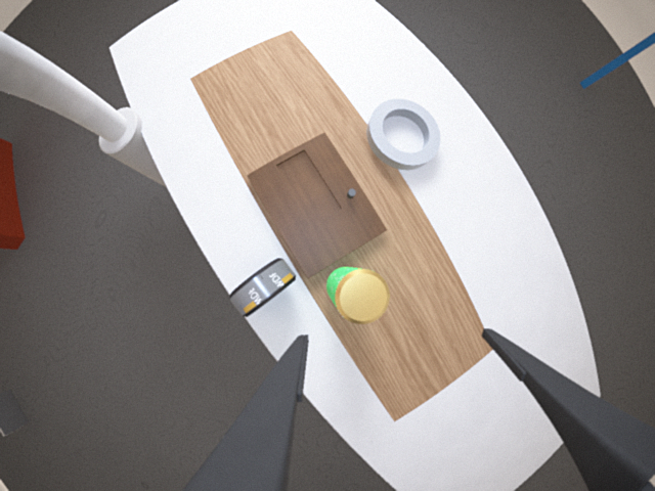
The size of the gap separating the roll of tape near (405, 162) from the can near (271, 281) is 204mm.
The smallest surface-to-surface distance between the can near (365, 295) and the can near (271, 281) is 42mm.
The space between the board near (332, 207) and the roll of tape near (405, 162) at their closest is 52mm.
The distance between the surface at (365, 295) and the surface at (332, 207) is 165mm.
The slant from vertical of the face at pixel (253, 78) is 90 degrees.
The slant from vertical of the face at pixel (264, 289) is 80 degrees.
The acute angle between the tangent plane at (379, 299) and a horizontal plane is 0 degrees.
